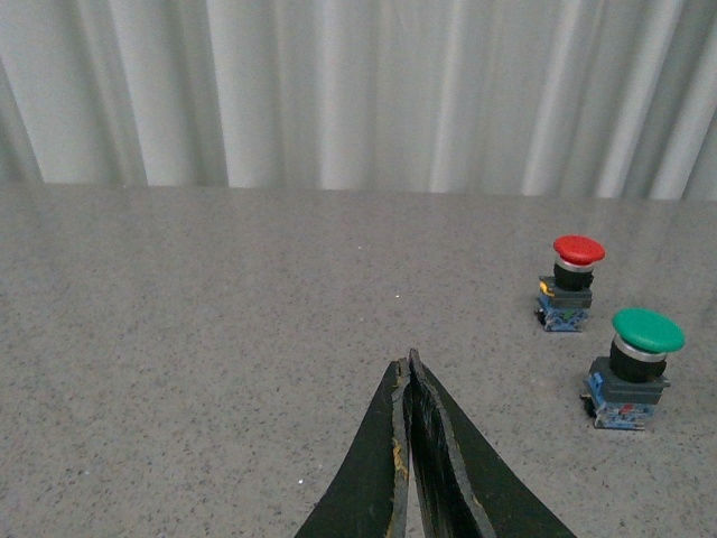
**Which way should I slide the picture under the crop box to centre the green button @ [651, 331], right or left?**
left

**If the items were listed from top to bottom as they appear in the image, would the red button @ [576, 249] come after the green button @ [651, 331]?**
no

